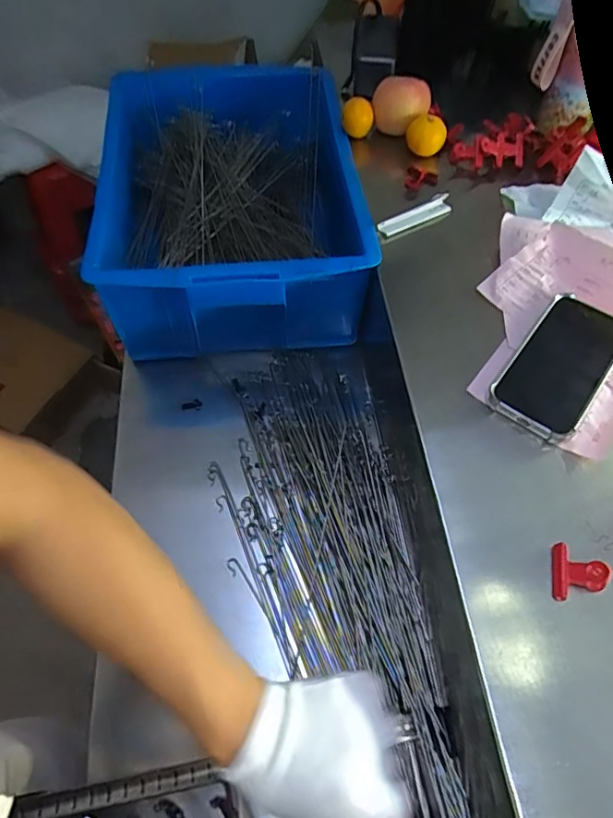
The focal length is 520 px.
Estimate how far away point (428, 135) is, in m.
0.622
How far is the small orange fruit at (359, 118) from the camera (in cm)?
66.0
